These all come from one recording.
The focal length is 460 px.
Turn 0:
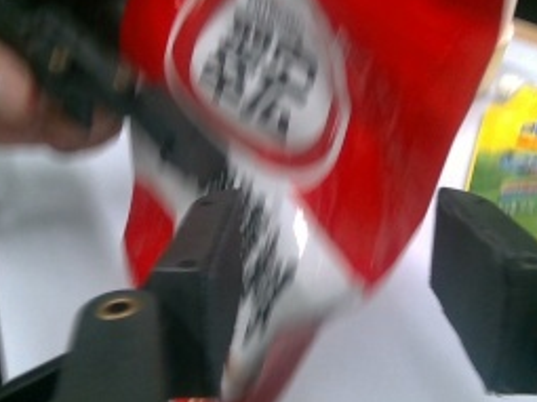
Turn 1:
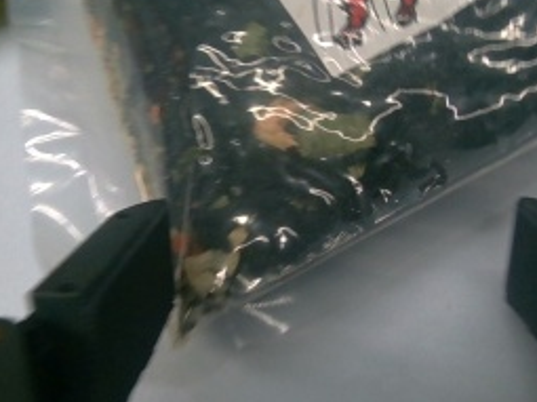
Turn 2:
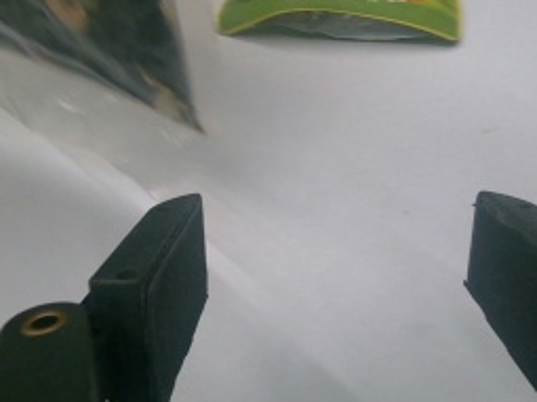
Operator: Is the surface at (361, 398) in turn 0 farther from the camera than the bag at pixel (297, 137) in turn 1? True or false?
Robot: true
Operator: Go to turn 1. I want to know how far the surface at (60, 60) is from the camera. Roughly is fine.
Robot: approx. 8 inches
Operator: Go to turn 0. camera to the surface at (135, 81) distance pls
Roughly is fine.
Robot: approx. 6 inches
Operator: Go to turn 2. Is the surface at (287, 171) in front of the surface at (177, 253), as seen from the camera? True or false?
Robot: false
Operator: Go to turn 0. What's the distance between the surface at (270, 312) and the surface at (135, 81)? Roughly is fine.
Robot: approx. 4 inches
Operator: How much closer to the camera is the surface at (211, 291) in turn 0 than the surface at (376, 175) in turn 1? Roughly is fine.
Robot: 1 inch
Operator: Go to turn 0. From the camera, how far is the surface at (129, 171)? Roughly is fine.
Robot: approx. 13 inches
